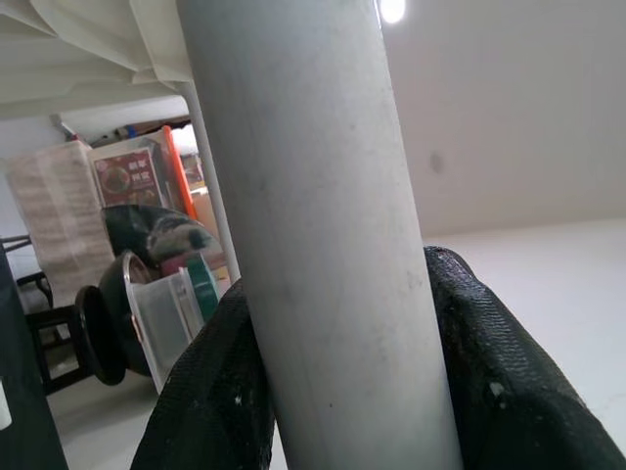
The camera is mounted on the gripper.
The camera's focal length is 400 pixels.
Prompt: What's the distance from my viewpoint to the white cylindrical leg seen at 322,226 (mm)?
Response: 56 mm, roughly.

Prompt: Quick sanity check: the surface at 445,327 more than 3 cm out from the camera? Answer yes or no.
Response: Yes.

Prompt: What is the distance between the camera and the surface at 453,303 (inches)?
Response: Somewhere near 2.6 in.

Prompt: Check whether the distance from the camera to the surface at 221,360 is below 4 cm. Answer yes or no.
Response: No.

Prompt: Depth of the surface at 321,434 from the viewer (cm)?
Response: The depth is 6.1 cm.

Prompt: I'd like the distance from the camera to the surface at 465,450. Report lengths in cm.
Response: 6.1 cm, roughly.

